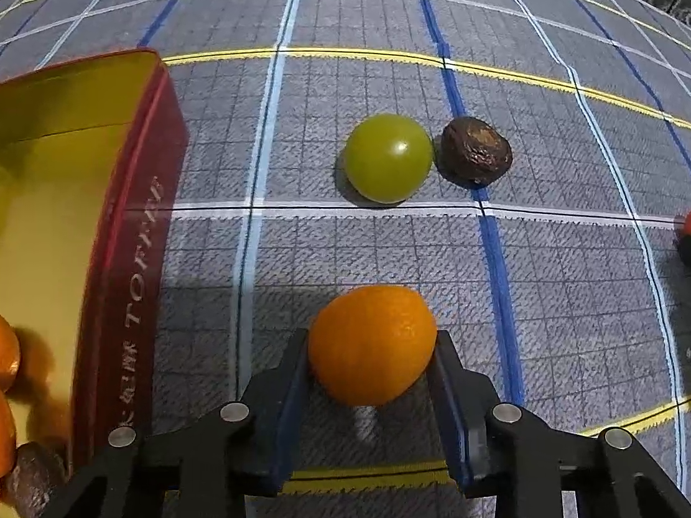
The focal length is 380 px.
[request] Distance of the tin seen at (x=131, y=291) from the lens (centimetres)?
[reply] 11.0 centimetres.
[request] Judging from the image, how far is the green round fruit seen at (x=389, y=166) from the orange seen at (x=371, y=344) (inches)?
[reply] 2.9 inches.
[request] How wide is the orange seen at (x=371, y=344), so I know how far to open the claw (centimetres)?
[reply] 3.8 centimetres.
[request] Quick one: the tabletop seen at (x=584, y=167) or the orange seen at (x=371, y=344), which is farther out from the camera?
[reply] The tabletop.
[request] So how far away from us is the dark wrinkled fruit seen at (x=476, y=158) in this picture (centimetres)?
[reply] 16.0 centimetres.
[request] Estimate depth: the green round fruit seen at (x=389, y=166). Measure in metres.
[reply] 0.144 metres.
